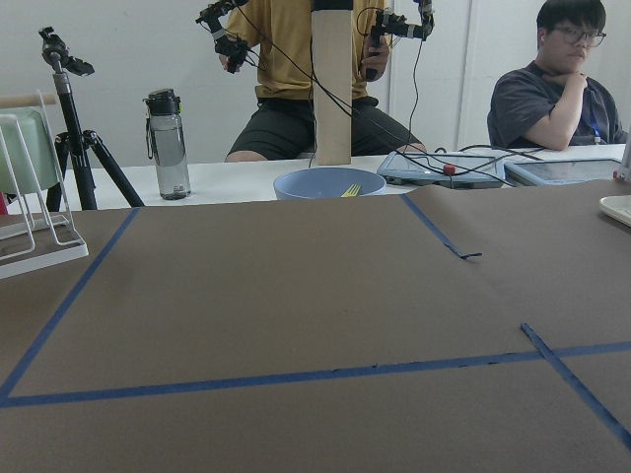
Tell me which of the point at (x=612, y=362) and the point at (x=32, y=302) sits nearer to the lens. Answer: point at (x=612, y=362)
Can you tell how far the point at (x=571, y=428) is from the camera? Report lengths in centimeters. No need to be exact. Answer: 29
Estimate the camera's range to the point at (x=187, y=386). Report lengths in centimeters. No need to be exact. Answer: 33
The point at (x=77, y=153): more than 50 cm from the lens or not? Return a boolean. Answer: true
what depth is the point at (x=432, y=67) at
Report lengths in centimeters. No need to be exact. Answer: 252
